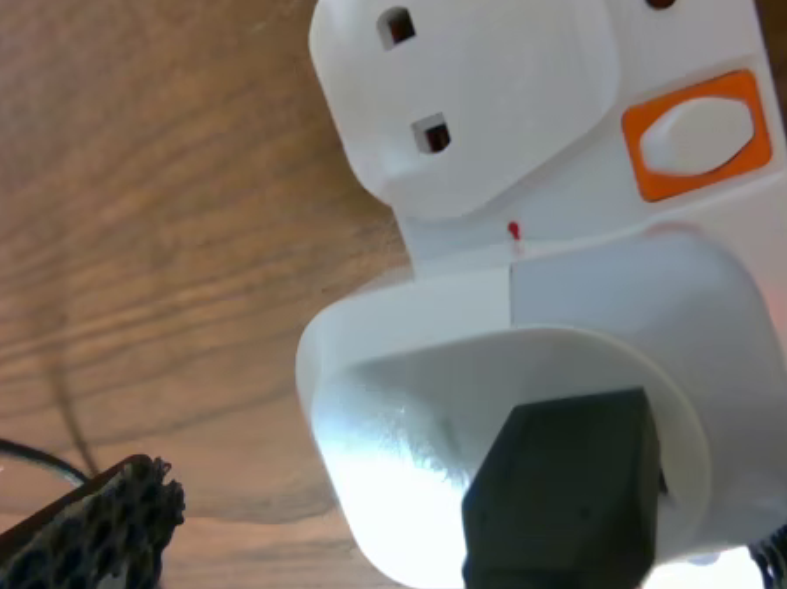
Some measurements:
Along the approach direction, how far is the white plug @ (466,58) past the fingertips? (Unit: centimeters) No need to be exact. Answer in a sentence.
To be level with the white plug @ (466,58), the gripper must still advance 3 centimeters.
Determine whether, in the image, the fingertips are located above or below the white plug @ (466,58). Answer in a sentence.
In the image, the fingertips are below the white plug @ (466,58).
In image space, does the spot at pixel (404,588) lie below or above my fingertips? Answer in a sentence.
In the shot, the spot at pixel (404,588) is below the fingertips.
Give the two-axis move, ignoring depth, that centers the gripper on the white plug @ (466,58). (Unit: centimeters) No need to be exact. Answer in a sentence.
Aiming the tool tip at the white plug @ (466,58) without moving forward requires 1 centimeter to the right and 7 centimeters up.
